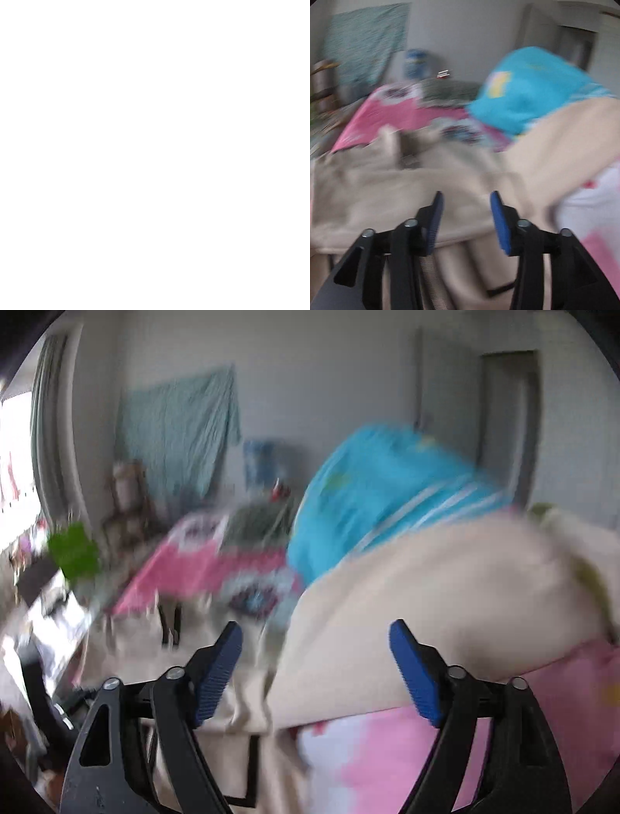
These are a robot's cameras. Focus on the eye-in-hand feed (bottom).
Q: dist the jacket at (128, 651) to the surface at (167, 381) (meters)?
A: 1.942 meters
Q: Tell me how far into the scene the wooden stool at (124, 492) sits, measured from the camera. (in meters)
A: 1.439 meters
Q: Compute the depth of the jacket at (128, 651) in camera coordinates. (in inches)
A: 13.8 inches
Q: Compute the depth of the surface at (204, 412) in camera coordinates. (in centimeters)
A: 137.5 centimeters
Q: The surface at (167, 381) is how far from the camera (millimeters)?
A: 1185 millimeters
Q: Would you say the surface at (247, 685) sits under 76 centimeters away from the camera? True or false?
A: True
